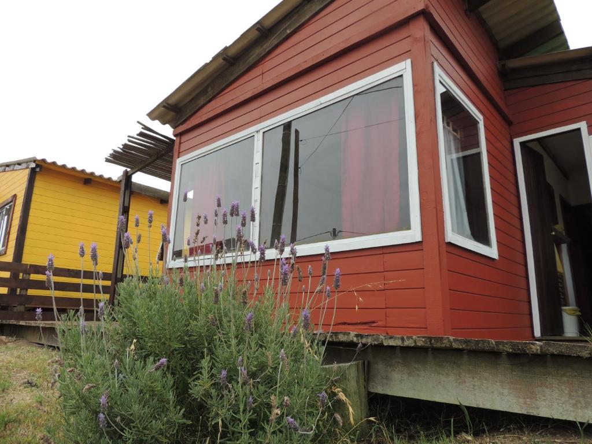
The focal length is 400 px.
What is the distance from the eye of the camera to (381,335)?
9.22ft

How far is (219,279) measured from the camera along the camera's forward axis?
8.38 feet

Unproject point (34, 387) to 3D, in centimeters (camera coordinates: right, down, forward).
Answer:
(-243, 154, 373)

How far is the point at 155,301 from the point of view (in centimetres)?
222

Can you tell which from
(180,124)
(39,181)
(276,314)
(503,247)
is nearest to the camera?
(276,314)

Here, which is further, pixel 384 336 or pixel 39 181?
pixel 39 181

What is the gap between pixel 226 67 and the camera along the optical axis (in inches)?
222

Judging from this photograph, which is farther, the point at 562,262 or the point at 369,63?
the point at 562,262

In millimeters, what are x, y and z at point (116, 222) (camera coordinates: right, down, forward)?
(-5192, 25, 11578)

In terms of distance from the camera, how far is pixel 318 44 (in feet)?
14.7

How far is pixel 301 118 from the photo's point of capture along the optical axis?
448 cm

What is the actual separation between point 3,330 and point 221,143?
6.47m

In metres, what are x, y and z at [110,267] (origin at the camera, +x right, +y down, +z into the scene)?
(-5.51, 1.36, 11.88)

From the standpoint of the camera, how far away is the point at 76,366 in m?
2.00

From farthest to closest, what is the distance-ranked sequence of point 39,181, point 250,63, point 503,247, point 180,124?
point 39,181
point 180,124
point 250,63
point 503,247

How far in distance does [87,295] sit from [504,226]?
32.9 feet

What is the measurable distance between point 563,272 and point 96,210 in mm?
11399

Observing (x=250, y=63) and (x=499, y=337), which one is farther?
(x=250, y=63)

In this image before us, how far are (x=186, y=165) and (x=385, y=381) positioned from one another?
444 cm

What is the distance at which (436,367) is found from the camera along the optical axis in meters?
2.56

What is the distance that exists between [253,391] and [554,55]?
5.44 metres

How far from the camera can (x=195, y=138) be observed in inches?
237

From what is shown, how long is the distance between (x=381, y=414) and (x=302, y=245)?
5.51ft
